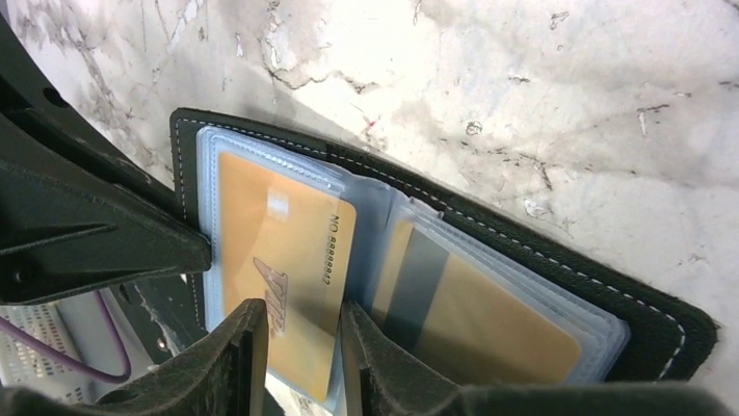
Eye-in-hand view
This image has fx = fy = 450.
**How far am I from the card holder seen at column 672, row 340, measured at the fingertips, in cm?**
I estimate 9.7 cm.

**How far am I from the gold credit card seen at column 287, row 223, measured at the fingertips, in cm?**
I estimate 2.9 cm.

